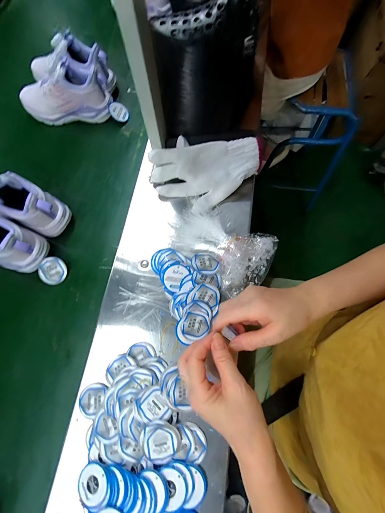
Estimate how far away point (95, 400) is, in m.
0.351
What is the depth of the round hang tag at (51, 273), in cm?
43.8
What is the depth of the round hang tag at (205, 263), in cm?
40.6
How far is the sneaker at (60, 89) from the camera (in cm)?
52.5
